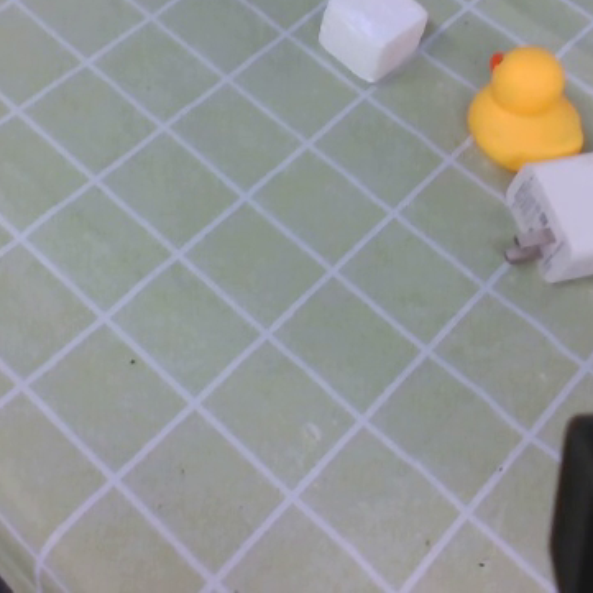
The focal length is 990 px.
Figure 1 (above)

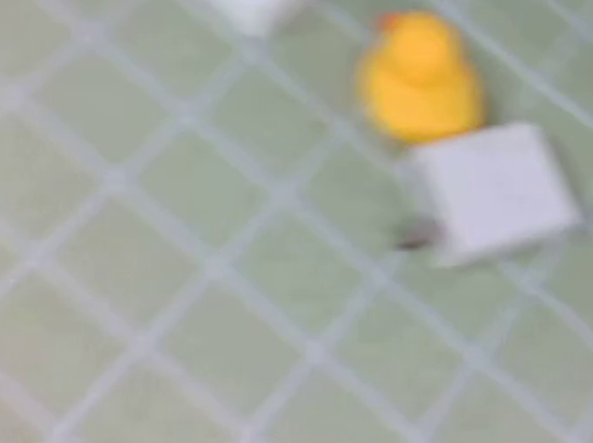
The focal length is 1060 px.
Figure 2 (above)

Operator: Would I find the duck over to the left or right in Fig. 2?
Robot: Right
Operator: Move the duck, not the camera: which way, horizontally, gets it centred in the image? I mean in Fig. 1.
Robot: Left
